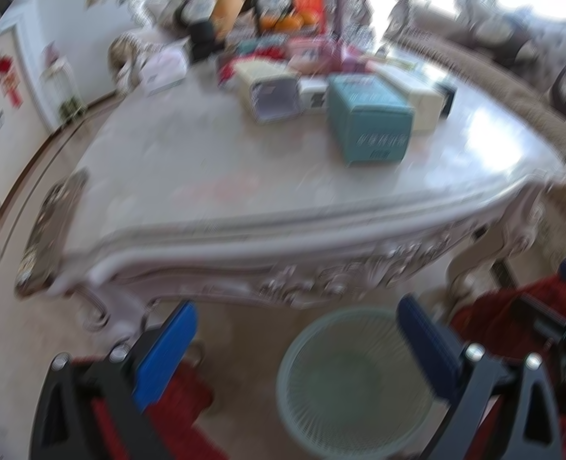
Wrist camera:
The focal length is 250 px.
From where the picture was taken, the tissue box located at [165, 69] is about 37.2 cm away.
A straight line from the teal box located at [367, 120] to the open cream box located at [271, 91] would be 10.7 cm long.
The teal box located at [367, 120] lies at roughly 14.4 cm from the camera.
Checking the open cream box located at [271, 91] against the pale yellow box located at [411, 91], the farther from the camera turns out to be the open cream box.
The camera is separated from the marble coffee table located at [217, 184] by 17.8 cm.
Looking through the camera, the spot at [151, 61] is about 35.7 cm away.
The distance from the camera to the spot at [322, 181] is 16.9 cm.
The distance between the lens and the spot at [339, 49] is 24.1 cm.
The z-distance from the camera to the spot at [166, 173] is 19.7 cm.
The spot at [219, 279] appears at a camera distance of 25.2 cm.
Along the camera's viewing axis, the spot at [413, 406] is 28.0 cm out.
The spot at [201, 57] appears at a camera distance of 51.7 cm.
